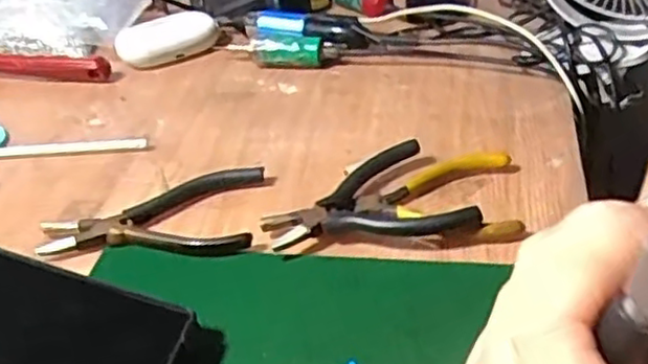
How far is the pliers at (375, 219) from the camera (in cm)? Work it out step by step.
Edges: (261, 229), (480, 210)
True span across the line of sight ~ 14.0 cm
Apparent span = sqrt((480 - 261)**2 + (229 - 210)**2) = 220 px
Focal length ~ 710 px
Depth = focal length * true span / apparent span = 710 * 14.0 / 220 = 45.2 cm
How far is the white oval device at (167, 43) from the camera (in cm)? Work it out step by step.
Edges: (116, 54), (218, 25)
True span across the line of sight ~ 10.0 cm
Apparent span = sqrt((218 - 116)**2 + (54 - 25)**2) = 106 px
Depth = focal length * true span / apparent span = 710 * 10.0 / 106 = 67.0 cm
